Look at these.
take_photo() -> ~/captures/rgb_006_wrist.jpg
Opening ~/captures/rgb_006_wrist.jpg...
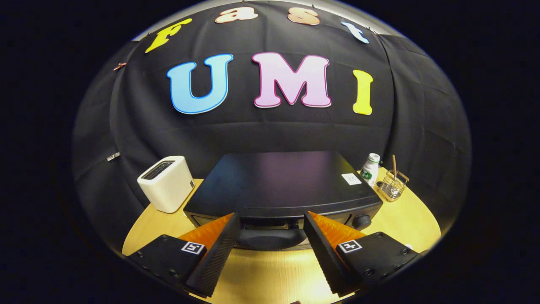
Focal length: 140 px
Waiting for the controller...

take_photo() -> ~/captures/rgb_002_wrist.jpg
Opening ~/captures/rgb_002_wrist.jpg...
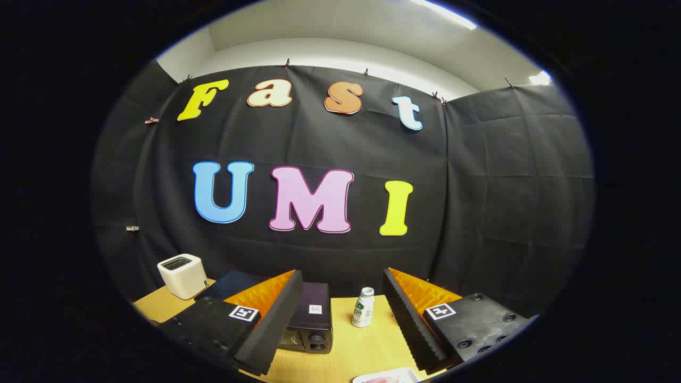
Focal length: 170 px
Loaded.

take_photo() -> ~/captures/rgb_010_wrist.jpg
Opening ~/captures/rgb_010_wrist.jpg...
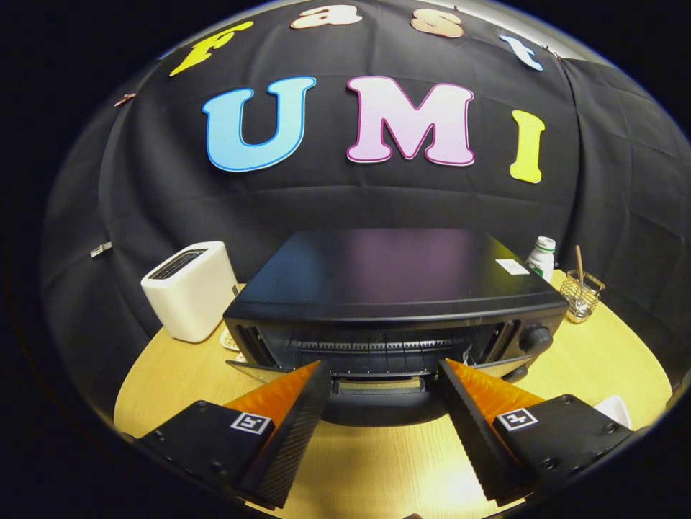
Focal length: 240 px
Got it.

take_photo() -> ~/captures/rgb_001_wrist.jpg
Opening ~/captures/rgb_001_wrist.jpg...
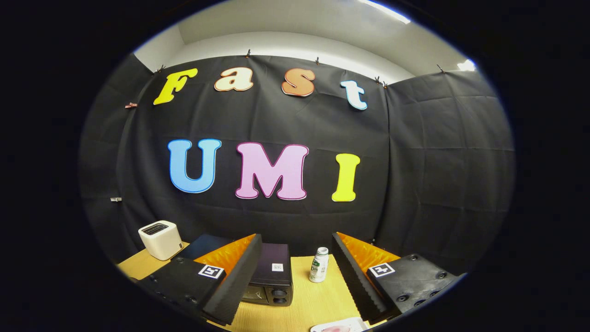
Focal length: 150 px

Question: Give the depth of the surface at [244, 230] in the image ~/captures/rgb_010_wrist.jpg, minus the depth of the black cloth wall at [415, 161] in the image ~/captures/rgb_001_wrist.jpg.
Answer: -0.134 meters

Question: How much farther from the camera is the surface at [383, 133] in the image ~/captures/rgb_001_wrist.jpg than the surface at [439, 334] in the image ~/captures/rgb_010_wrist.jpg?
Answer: 0.603 meters

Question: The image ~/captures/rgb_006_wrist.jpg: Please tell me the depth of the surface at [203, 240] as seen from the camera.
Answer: Around 0.078 meters

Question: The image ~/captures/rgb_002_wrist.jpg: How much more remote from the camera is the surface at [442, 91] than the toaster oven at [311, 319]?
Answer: Around 0.676 meters

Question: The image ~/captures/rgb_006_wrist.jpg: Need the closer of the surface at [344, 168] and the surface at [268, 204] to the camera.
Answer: The surface at [268, 204]

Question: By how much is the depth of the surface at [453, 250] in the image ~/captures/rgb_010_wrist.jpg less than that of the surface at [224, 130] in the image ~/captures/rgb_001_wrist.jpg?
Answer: 0.405 meters

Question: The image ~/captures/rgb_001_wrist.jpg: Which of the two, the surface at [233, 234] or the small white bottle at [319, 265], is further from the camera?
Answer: The surface at [233, 234]

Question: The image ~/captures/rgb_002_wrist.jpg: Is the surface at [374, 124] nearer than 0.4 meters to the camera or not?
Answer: Nope

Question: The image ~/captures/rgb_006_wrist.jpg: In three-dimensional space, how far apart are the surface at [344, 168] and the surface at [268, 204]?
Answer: Around 0.191 meters

